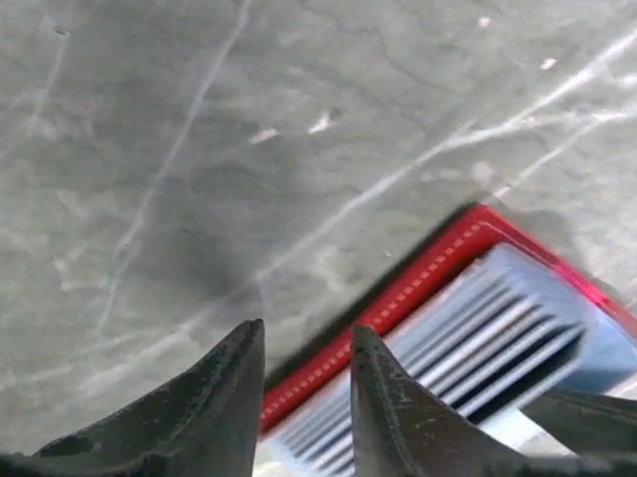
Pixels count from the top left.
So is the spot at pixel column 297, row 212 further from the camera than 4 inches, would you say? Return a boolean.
True
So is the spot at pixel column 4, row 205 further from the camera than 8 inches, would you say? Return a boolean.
False
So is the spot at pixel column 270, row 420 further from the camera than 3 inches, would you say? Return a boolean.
True
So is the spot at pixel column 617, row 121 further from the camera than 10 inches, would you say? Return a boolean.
False
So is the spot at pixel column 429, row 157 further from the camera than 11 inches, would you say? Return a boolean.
False
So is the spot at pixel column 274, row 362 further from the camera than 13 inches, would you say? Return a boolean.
False
